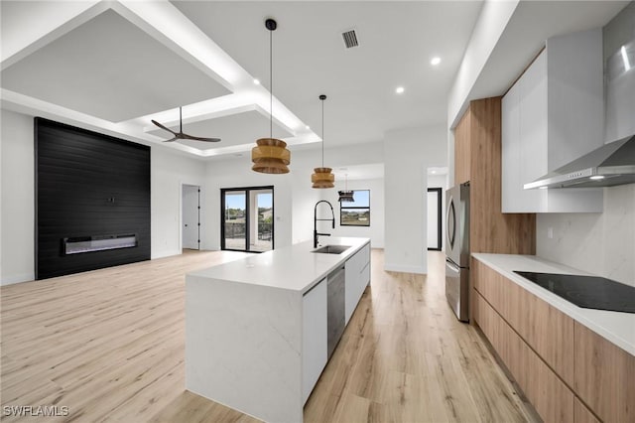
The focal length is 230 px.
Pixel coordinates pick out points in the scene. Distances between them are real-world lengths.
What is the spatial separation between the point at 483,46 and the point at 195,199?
27.5ft

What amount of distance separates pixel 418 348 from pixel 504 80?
2.69 m

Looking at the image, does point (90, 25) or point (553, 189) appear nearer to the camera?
point (553, 189)

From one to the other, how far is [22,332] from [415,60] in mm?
5222

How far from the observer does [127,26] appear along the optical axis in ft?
7.02

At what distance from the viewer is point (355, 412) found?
1.44 m

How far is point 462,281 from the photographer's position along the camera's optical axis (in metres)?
2.60

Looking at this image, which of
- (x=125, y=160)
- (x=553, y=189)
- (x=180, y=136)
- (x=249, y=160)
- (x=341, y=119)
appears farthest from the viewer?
(x=249, y=160)

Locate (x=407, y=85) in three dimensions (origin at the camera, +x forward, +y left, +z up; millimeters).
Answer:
(3244, -1280, 1789)

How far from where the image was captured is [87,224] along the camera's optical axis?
485 cm

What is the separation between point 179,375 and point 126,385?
1.12 ft

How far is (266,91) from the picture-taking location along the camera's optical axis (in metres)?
3.62

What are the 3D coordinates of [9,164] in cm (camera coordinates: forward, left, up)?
(395, 535, 82)

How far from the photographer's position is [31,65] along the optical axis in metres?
2.75

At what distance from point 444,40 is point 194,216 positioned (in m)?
8.27

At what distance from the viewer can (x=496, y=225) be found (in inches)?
97.0

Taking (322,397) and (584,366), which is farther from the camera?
(322,397)

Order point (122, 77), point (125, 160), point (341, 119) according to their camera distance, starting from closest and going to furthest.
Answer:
point (122, 77), point (341, 119), point (125, 160)

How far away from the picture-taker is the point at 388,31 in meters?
2.23

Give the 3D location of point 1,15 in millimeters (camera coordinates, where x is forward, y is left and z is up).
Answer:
(2250, 3124, 1937)

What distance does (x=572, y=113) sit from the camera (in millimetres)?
1623

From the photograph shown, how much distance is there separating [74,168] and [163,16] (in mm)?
4366

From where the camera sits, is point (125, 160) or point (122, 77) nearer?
point (122, 77)
